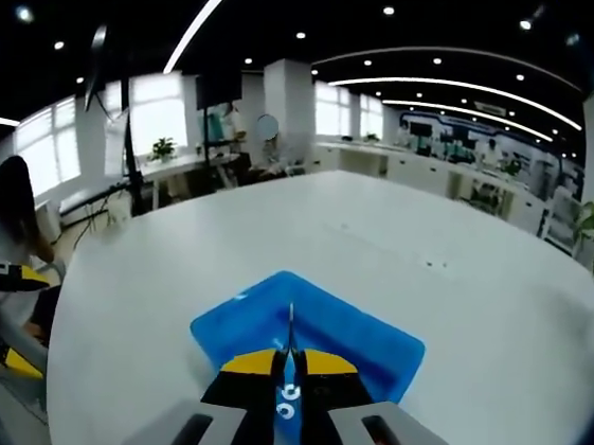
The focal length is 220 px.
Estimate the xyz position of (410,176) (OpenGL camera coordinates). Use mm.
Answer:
(1300, 549, -2310)

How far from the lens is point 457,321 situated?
0.706 ft

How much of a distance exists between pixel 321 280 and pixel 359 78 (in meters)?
5.603

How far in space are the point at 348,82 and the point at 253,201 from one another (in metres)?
5.535

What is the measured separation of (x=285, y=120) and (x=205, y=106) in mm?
2428

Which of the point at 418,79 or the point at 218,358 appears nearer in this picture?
the point at 218,358

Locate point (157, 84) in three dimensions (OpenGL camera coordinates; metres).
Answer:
(-2.527, 2.661, -2.981)

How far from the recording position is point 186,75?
3285 millimetres

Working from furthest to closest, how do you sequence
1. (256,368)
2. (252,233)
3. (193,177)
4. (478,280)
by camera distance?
(193,177), (252,233), (478,280), (256,368)

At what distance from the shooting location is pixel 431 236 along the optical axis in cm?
43.9

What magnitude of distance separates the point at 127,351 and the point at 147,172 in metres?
2.092

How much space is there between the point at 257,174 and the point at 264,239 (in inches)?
74.89

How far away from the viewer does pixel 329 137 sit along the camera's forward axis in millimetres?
5480

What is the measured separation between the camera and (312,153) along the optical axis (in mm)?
3518

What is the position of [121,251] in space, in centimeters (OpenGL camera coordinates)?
(-38.4, -5.5, -37.7)

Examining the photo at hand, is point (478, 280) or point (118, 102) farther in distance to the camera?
point (118, 102)

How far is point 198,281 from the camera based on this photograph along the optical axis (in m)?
0.302

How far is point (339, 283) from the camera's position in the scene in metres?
0.304

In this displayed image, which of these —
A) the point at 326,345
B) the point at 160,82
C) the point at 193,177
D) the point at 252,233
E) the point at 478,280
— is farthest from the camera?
the point at 160,82

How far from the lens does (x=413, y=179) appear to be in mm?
2292

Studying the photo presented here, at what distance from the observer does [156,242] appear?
41.7 centimetres

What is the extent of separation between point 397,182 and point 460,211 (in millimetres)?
1988

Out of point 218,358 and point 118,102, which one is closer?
point 218,358
